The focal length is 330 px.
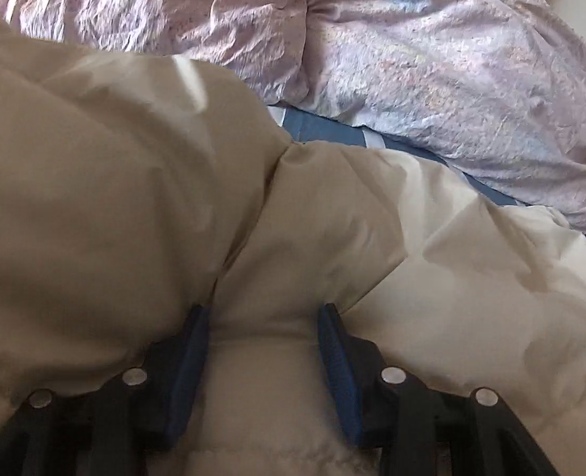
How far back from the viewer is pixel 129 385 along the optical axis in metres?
0.063

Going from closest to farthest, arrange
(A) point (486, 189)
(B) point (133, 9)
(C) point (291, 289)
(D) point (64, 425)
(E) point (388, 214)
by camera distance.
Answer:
(D) point (64, 425)
(C) point (291, 289)
(E) point (388, 214)
(B) point (133, 9)
(A) point (486, 189)

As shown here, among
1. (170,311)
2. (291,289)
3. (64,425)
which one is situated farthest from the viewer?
(291,289)

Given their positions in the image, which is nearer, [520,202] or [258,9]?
[258,9]

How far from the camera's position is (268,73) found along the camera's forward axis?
1.120ft

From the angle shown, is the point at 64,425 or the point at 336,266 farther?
the point at 336,266

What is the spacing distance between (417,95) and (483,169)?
0.473 ft

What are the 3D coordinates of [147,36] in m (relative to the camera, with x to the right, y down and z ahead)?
(-0.166, -0.242, 0.303)

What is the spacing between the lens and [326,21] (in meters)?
0.349

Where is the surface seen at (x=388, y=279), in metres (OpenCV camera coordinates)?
(0.038, 0.016, 0.124)

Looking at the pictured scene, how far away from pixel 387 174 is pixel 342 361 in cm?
9.9

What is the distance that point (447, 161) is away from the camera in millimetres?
399

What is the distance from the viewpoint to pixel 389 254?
127 mm

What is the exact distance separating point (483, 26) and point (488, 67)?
2.37 inches

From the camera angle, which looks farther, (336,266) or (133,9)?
(133,9)

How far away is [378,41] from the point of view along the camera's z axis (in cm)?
33.1

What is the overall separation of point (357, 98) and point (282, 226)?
1.001 feet

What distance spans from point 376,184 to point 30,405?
0.502 feet

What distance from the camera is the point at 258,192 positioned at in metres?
0.119

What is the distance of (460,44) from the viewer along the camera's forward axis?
317mm

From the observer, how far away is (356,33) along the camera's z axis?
1.106ft

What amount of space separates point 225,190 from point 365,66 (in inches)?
12.53

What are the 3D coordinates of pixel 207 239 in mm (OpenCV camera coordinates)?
(-28, 0, 105)
